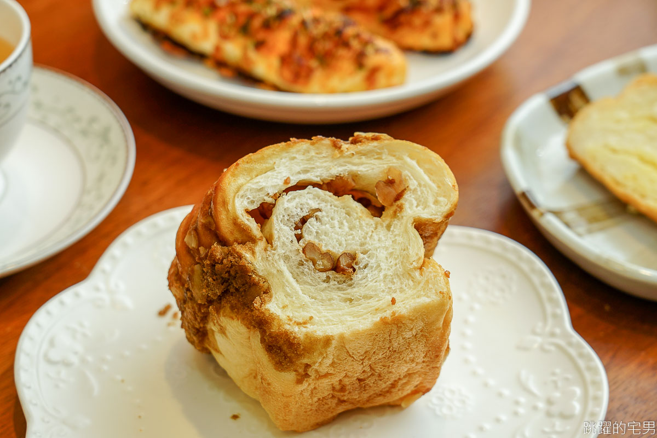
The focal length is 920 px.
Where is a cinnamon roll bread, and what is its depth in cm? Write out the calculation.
Position in the image: (321, 275)
Endpoints: (260, 401), (390, 138)
Size in pixels = sqrt((390 - 260)**2 + (401 - 138)**2) = 293 px
Actual size ~ 9.5 cm
Depth = focal length * actual size / size in pixels = 920 * 9.5 / 293 = 29.8 cm
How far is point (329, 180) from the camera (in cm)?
31.1
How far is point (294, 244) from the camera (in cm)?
29.9
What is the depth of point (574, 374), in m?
0.327
